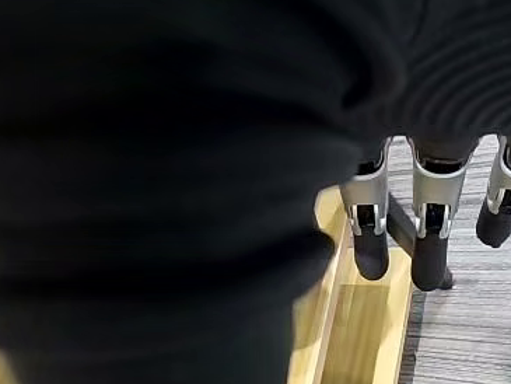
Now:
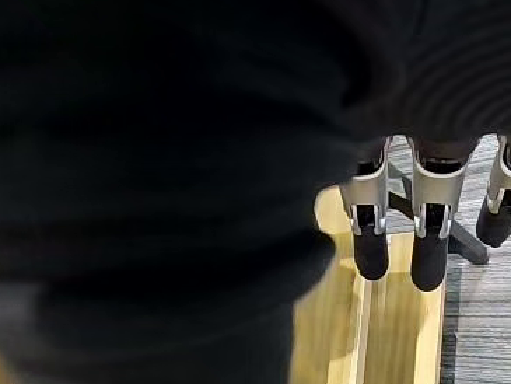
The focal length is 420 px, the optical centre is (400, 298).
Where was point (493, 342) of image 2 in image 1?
[451, 364]
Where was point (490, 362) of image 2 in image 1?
[446, 383]
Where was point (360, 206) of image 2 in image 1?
on the gripper
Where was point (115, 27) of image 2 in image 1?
on the gripper
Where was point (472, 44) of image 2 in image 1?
on the gripper
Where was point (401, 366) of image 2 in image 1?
[359, 377]
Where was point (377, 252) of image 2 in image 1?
on the gripper
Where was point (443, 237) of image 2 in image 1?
on the gripper
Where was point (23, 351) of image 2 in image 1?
on the gripper
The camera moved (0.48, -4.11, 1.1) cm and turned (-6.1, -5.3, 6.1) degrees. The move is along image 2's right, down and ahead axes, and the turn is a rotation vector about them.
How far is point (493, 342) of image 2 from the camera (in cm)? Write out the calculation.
In image 1: (451, 364)
Lens distortion: small
Without the rotation = (451, 364) rotated by (6.1, 5.3, -6.1) degrees = (495, 312)
Disparity in y = 312 - 342 = -30 px
Pixels from centre = 312 - 298 = 14 px
Depth = (focal length × move down - pixels from centre × move ahead) / disparity = (420 × (-4.11) - 14 × 1.1) / (-30) = (-1726.2 - 15.4) / (-30) = -1741.6 / (-30) = 58.1 cm
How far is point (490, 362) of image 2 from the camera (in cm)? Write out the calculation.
In image 1: (446, 383)
Lens distortion: small
Without the rotation = (446, 383) rotated by (6.1, 5.3, -6.1) degrees = (491, 331)
Disparity in y = 331 - 362 = -31 px
Pixels from centre = 331 - 298 = 33 px
Depth = (focal length × move down - pixels from centre × move ahead) / disparity = (420 × (-4.11) - 33 × 1.1) / (-31) = (-1726.2 - 36.3) / (-31) = -1762.5 / (-31) = 56.9 cm
